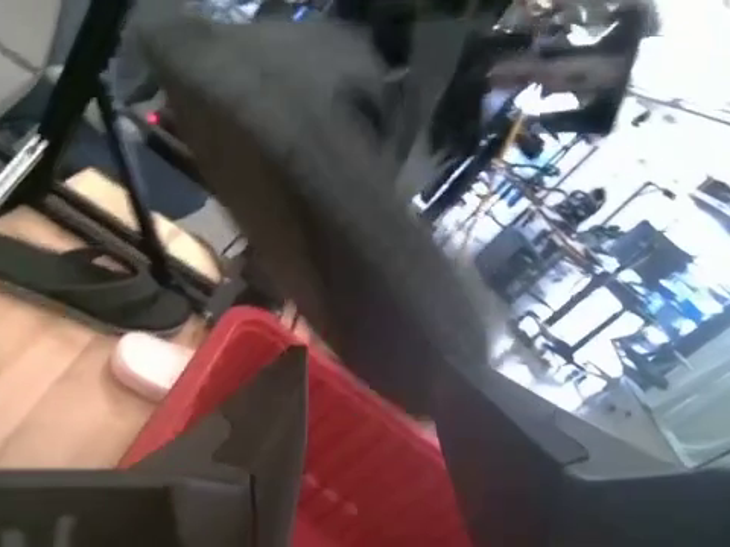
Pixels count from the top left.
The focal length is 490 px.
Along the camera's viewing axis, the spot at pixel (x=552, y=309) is 519.2 cm out.
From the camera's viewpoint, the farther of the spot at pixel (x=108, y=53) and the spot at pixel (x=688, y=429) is the spot at pixel (x=688, y=429).
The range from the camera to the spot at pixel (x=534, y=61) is 20.9 cm.
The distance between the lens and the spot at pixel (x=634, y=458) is 6.3 cm.
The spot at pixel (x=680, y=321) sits 486.4 cm from the camera.
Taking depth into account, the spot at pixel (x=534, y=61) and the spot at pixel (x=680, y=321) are 552.2 cm apart.
